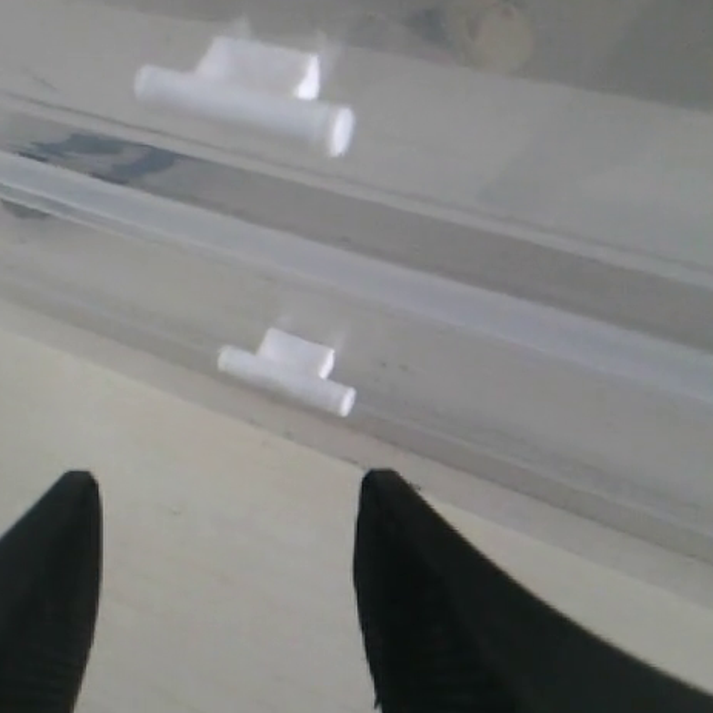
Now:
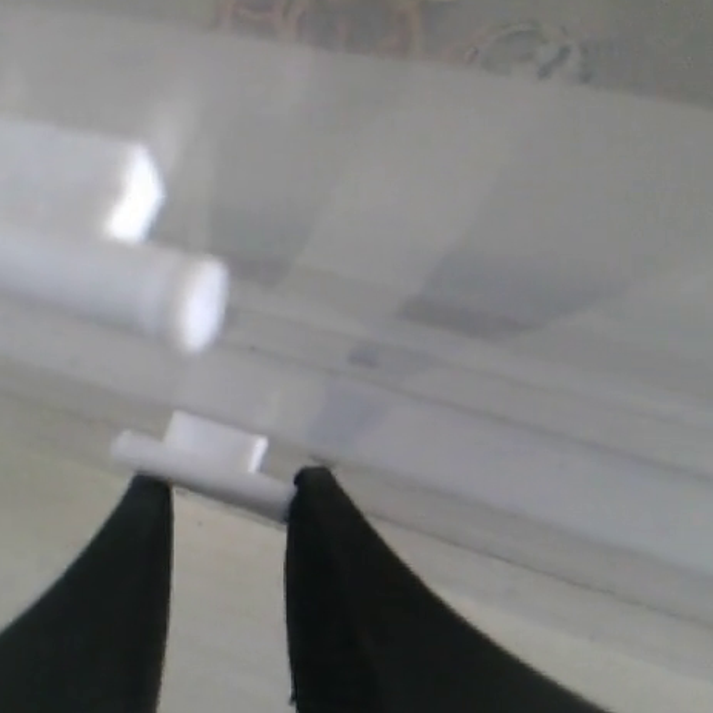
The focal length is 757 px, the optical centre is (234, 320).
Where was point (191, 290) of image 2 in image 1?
[336, 122]
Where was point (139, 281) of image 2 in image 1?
[311, 114]
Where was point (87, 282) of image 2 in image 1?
[283, 115]
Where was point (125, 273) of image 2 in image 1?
[304, 111]
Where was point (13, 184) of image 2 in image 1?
[245, 72]
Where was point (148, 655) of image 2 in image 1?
on the gripper
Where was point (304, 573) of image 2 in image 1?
on the gripper
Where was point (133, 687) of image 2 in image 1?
on the gripper
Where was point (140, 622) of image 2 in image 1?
on the gripper
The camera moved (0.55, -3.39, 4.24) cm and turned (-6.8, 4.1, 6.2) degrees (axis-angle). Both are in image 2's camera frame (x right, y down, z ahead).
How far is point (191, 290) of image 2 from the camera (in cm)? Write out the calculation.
In image 1: (336, 122)
Lens distortion: small
Without the rotation = (336, 122) rotated by (6.8, -4.1, -6.2) degrees = (257, 17)
Shift in y = 17 - 290 = -273 px
Pixels from centre = 17 - 320 = -303 px
Depth = (focal length * move down - pixels from centre * move ahead) / shift = (757 * (-3.39) - (-303) * 4.24) / (-273) = (-2566.23 - (-1284.72)) / (-273) = -1281.51 / (-273) = 4.7 cm
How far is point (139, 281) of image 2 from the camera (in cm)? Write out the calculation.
In image 1: (311, 114)
Lens distortion: small
Without the rotation = (311, 114) rotated by (6.8, -4.1, -6.2) degrees = (230, 10)
Shift in y = 10 - 281 = -271 px
Pixels from centre = 10 - 320 = -310 px
Depth = (focal length * move down - pixels from centre * move ahead) / shift = (757 * (-3.39) - (-310) * 4.24) / (-271) = (-2566.23 - (-1314.4)) / (-271) = -1251.83 / (-271) = 4.6 cm
